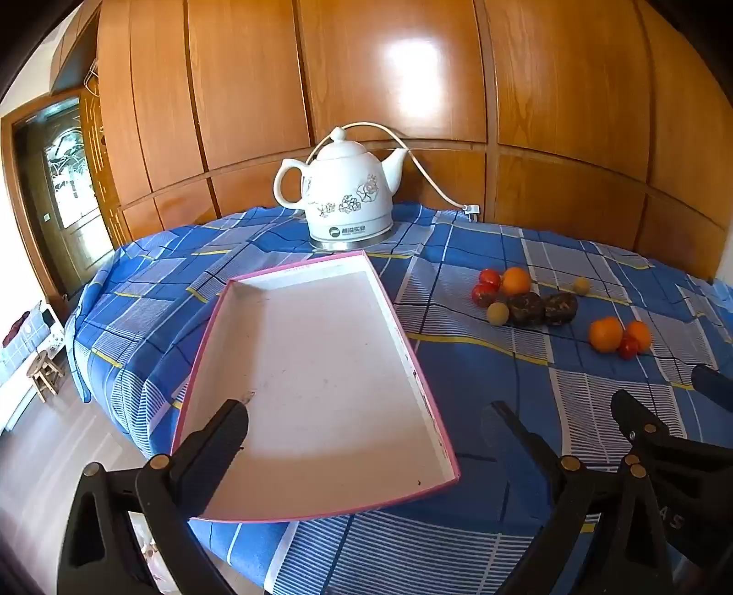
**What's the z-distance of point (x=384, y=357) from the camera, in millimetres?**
about 247 mm

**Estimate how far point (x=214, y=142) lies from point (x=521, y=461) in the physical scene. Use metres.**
about 0.895 m

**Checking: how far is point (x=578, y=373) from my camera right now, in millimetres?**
about 207 mm

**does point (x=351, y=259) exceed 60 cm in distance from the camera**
nope

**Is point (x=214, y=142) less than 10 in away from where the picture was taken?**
nope

